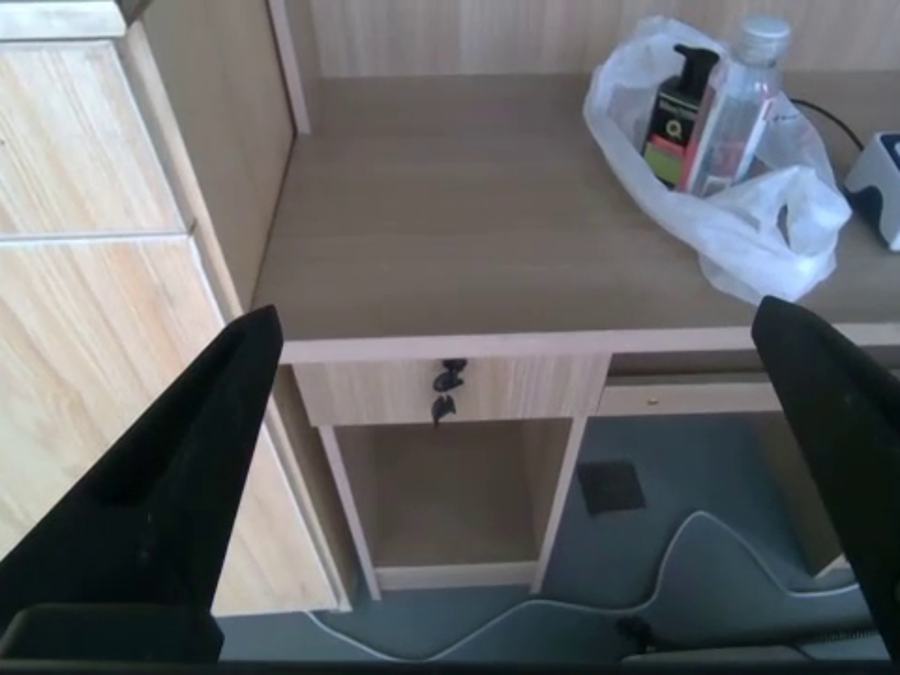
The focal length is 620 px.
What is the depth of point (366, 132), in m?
0.708
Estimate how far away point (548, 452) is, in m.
0.814
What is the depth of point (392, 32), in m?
0.749
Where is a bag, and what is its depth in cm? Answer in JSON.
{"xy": [760, 263], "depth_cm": 52.2}
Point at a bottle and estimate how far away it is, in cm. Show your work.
Location: (747, 81)
Edge pixels: (706, 96), (767, 116)
Span in the image = √((767 - 706)² + (116 - 96)²) = 64 px
True span ≈ 5.2 cm
Distance = focal length · true span / span in the image = 620 · 5.2 / 64 = 50.4 cm
